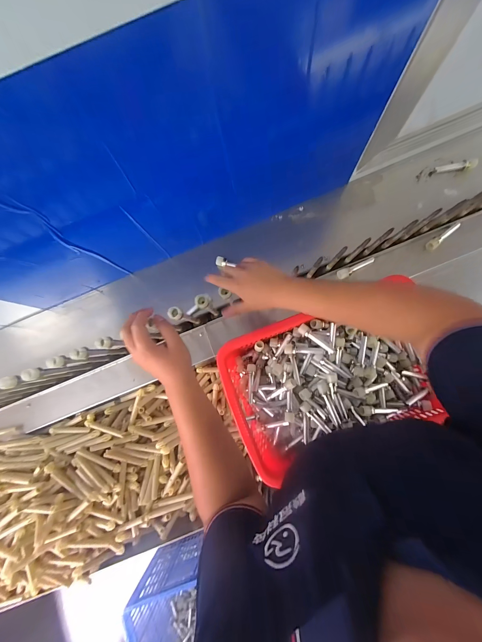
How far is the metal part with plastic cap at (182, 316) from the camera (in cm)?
57.0
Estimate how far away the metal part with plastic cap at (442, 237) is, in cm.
62.5
